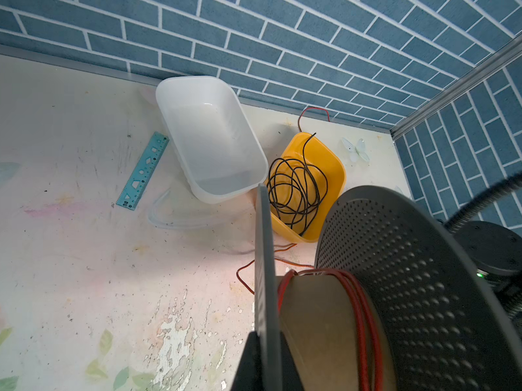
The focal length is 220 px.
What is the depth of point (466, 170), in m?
0.675
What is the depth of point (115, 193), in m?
0.385
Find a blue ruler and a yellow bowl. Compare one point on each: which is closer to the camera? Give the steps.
Blue ruler: pixel (149, 159), depth ~ 42.6 cm
Yellow bowl: pixel (319, 156), depth ~ 56.5 cm
Depths: 42.6 < 56.5
Answer: blue ruler
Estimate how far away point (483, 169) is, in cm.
63.8
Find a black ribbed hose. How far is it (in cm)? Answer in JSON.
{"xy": [515, 300], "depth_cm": 19.8}
